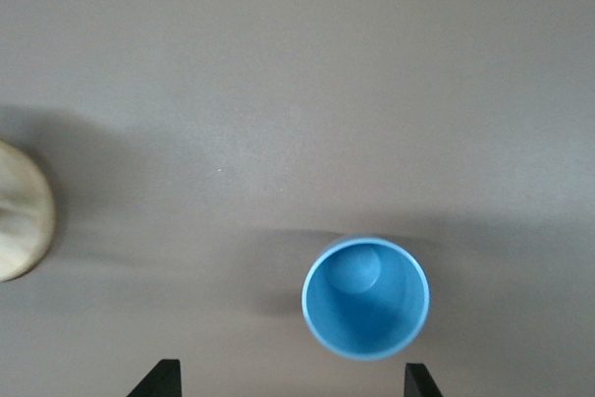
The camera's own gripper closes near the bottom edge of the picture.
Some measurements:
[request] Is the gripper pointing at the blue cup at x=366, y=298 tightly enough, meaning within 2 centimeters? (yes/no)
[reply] no
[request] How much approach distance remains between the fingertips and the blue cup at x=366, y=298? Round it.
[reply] 7 inches forward.
